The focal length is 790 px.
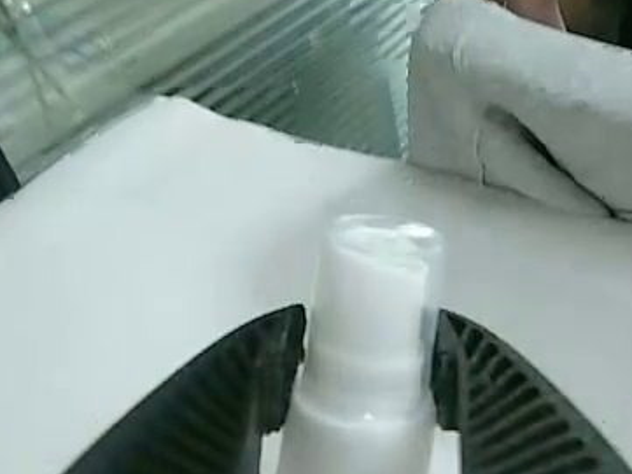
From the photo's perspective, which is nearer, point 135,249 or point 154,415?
point 154,415

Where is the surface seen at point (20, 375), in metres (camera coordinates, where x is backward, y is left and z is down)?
(-0.530, 0.187, 0.087)

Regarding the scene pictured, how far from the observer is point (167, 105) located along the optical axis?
73.9 cm

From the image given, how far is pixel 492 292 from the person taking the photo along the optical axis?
1.609 ft

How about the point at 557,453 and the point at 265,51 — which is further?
the point at 265,51

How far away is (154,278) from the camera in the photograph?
571mm

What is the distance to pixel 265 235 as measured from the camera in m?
0.58

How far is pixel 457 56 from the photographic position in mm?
396

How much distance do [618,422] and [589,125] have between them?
15.9 cm

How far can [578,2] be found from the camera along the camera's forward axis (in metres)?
0.71

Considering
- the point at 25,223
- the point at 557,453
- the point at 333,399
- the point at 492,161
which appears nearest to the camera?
the point at 557,453

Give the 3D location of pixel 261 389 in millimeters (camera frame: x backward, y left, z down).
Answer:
(-117, 8, 22)

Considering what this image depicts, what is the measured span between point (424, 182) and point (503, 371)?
0.47 m

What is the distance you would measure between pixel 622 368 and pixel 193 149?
15.67 inches

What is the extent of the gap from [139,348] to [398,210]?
197 mm

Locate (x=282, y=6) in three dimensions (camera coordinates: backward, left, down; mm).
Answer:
(-899, 38, -264)

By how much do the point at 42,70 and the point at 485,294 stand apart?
1.584 ft

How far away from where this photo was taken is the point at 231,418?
10.6 centimetres

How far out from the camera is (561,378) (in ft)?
1.43

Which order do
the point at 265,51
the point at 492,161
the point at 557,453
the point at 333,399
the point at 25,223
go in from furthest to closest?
the point at 265,51, the point at 25,223, the point at 492,161, the point at 333,399, the point at 557,453

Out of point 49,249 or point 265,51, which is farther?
point 265,51

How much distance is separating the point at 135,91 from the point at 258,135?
18.3 centimetres

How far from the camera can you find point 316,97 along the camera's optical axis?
96.4cm
